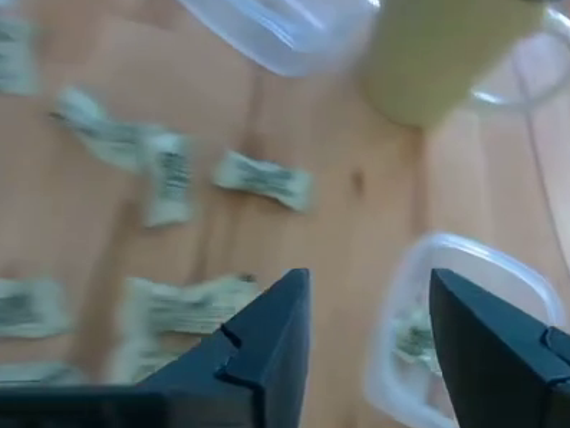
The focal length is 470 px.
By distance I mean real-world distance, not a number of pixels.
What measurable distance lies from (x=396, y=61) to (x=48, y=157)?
0.659 ft

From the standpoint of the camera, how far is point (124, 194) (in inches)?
9.80

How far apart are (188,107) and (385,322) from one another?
0.168 metres

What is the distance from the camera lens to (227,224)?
253 mm

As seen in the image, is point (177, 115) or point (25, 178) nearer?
point (25, 178)

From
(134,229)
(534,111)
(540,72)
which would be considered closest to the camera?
(134,229)

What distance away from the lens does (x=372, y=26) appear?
294 mm

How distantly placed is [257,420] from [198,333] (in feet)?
0.542

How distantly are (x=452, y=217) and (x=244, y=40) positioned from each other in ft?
0.586

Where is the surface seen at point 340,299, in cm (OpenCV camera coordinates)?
(3.0, 4.5, 24.4)

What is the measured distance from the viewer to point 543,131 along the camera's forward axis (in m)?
0.345

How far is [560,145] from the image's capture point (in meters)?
0.341

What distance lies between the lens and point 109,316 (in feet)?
0.717

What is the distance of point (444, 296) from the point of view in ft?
0.312

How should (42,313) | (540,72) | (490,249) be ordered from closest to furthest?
(42,313), (490,249), (540,72)

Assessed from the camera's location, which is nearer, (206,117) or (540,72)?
(206,117)

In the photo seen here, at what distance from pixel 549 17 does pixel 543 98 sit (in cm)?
4.7

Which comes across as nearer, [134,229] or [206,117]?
[134,229]

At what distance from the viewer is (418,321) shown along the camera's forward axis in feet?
0.789

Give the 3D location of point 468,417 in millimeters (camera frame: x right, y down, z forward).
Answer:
(34, 38, 84)

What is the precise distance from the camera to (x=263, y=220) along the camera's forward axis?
25.8 centimetres

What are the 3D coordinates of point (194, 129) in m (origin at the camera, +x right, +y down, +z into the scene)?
(-0.051, -0.049, 0.278)

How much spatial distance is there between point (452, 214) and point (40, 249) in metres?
0.226
